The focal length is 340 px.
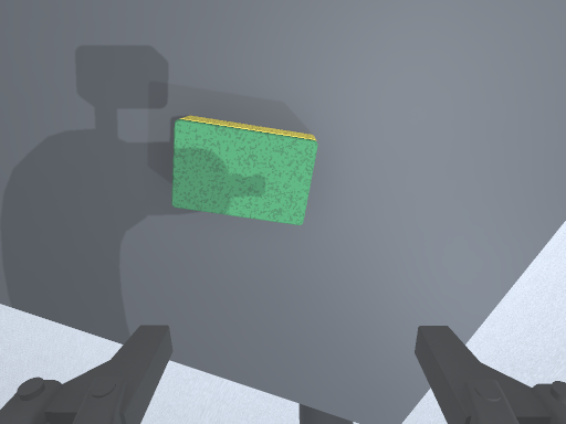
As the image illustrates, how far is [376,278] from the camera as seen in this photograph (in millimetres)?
331

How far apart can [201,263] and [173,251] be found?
0.029 m

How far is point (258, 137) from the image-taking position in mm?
250

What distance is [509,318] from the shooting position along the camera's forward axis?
145.9cm

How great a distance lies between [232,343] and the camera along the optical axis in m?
0.361

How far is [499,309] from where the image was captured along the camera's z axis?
144.3cm

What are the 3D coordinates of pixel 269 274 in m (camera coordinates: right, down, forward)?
(-0.013, 0.060, 0.330)

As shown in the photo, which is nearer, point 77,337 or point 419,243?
point 419,243

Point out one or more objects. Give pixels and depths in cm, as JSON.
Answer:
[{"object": "sponge", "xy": [242, 169], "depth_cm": 25.9}]

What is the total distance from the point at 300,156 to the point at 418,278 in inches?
6.92

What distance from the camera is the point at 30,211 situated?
1.015 feet

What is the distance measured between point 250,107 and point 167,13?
0.290 feet

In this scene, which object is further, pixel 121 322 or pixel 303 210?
pixel 121 322

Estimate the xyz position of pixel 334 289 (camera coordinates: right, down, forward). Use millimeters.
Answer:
(50, 76, 336)

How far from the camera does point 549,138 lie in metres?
0.281

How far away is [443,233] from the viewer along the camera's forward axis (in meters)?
0.313

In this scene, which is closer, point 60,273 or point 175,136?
point 175,136

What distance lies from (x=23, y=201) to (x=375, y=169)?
0.312 metres
